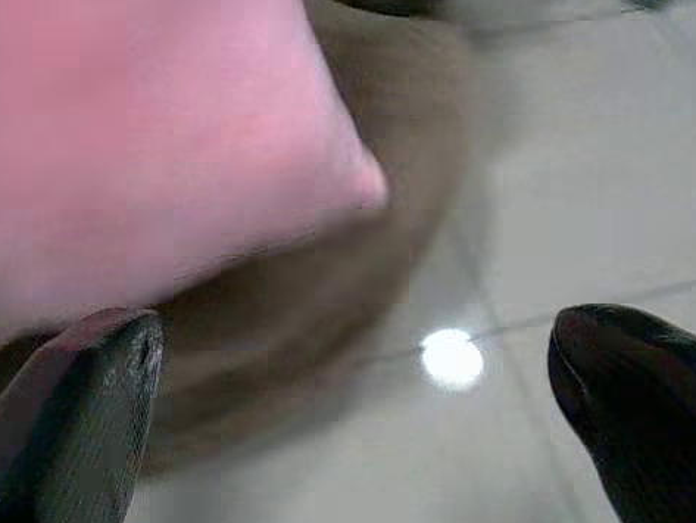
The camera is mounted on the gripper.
pixel (367,370) z-depth ... 0.824 m
lens-to-pixel (690,367) distance ... 0.073 m
camera range to pixel (604,458) ... 0.090 m
